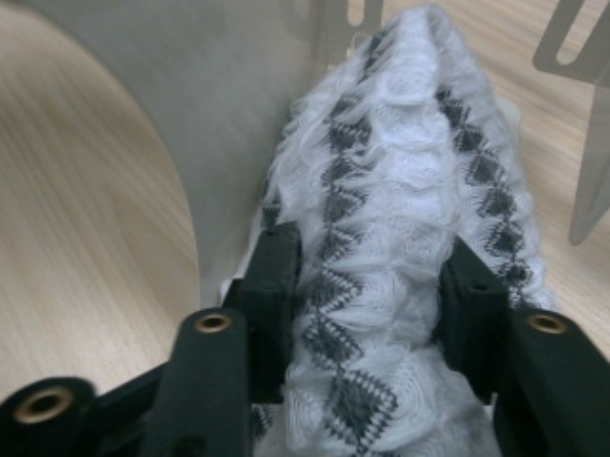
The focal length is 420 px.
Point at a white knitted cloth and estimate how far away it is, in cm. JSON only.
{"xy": [395, 176], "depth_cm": 8.5}
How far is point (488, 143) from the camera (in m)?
0.099
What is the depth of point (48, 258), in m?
0.142
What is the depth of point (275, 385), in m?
0.075
